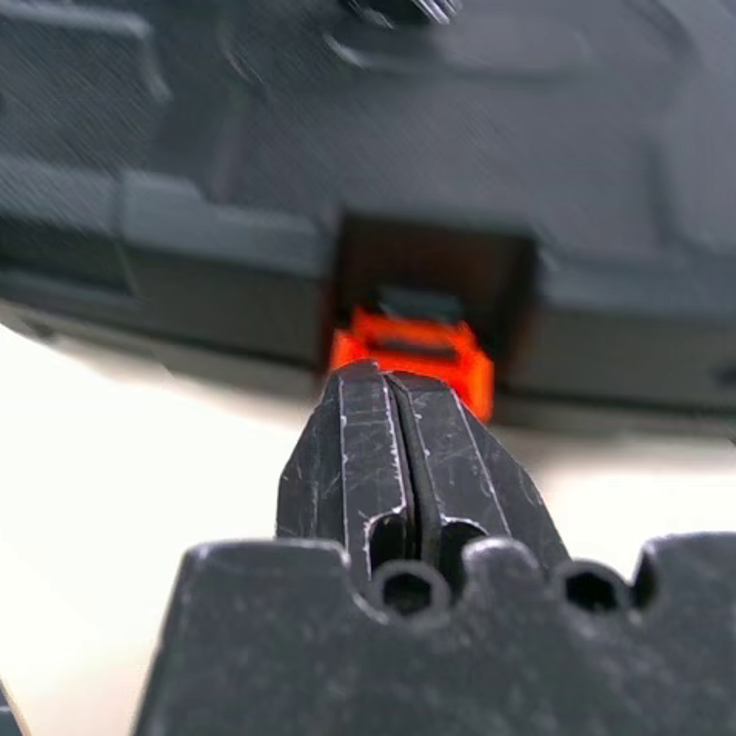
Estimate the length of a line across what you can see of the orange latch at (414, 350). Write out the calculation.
Real span ≈ 3.0 cm
Opposite edges: (349, 328), (493, 378)
Span in pixels = √((493 − 349)² + (378 − 328)²) = 152 px
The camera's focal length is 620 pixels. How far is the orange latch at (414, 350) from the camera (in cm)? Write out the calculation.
Depth = focal length × real span / span in pixels = 620 × 3.0 / 152 = 12.2 cm
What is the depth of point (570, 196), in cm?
11.1
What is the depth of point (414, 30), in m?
0.133
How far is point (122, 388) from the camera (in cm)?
15.6
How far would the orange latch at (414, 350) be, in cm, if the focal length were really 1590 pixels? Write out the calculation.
Depth = focal length × real span / span in pixels = 1590 × 3.0 / 152 = 31.4 cm
